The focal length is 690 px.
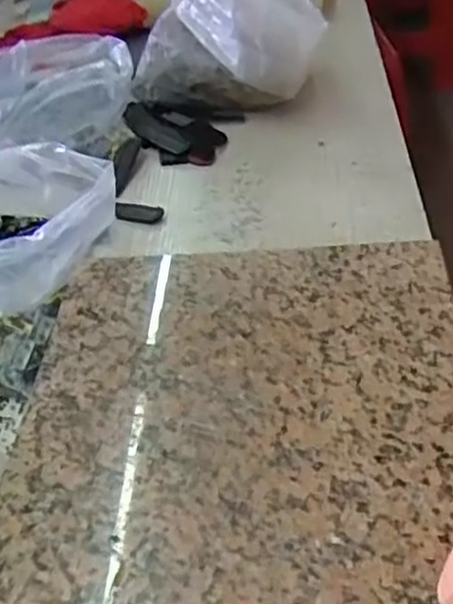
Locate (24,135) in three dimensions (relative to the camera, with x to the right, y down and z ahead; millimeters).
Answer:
(-213, -176, 729)

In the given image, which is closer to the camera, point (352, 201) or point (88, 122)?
point (352, 201)

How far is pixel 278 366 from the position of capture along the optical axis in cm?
47.2

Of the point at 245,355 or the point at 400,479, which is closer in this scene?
the point at 400,479

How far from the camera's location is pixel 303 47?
0.705m

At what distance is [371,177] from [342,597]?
0.449 m

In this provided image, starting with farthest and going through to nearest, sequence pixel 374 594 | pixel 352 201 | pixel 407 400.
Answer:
pixel 352 201, pixel 407 400, pixel 374 594

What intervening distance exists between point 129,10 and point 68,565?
2.615 feet

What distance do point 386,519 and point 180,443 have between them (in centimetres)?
13.1

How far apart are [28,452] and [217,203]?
0.320 meters

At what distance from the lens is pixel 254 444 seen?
1.397ft

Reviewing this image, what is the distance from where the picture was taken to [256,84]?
2.445ft

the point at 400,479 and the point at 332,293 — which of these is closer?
the point at 400,479

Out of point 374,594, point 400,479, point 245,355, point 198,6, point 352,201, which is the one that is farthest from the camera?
point 198,6

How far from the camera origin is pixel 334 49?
33.76 inches

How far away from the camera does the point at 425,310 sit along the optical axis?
49.4 centimetres

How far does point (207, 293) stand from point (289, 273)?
0.221 ft

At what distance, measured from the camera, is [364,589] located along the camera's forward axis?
35.5cm

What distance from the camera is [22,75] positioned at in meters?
0.781

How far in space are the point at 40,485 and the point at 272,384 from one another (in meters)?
0.157

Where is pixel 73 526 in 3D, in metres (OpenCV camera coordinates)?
(-0.086, 0.127, 0.401)

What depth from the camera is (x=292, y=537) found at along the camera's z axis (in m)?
0.379

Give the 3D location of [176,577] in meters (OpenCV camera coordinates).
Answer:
(-0.026, 0.145, 0.372)
